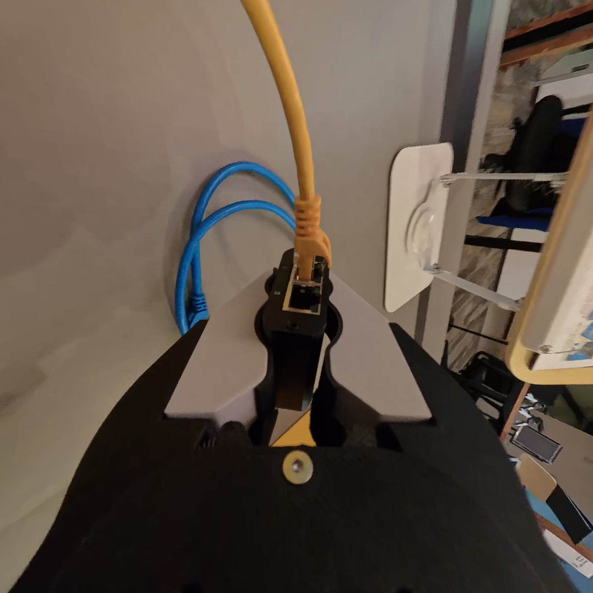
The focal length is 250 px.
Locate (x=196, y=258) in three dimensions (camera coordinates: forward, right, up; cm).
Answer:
(16.5, -6.6, 2.6)

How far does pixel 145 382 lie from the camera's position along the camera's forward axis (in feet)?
0.231

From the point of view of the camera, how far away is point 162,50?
0.134 m

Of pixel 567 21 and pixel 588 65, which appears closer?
pixel 567 21

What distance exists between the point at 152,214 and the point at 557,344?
1.359 feet

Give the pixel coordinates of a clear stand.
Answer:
(417, 224)

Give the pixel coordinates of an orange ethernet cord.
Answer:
(301, 144)

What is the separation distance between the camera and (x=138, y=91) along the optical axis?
0.433 ft

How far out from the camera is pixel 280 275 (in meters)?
0.099

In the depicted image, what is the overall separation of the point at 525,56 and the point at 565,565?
23.376 feet

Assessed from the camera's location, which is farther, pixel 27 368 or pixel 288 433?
pixel 288 433

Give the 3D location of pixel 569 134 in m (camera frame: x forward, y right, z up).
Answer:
(1.417, 1.554, 0.924)

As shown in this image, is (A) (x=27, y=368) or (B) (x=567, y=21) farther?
(B) (x=567, y=21)

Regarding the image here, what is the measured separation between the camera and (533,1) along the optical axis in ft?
6.617

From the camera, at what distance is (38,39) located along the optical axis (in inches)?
4.20

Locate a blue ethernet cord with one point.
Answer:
(205, 224)

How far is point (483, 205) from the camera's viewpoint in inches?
100.62

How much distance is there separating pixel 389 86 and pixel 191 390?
1.075 ft

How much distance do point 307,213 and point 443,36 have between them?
38.1 centimetres

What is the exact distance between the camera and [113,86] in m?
0.125

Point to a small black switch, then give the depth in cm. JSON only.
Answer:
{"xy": [296, 334], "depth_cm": 7.8}
